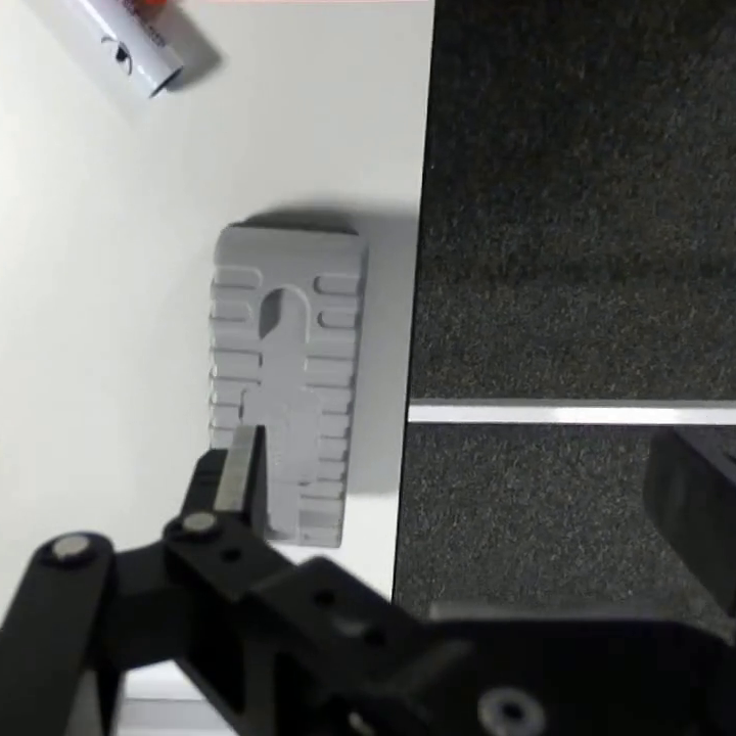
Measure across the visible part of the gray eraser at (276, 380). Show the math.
Physical size ≈ 5.2 cm
Opposite edges: (211, 375), (355, 387)
Size in pixels = √((355 - 211)² + (387 - 375)²) = 144 px
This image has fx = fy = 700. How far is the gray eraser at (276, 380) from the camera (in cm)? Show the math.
Distance = focal length · physical size / size in pixels = 700 · 5.2 / 144 = 25.3 cm
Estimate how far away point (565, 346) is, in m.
1.11
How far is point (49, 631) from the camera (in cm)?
8.9
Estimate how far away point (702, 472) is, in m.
0.14
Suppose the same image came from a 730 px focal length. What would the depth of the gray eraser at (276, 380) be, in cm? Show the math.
Distance = focal length · physical size / size in pixels = 730 · 5.2 / 144 = 26.4 cm
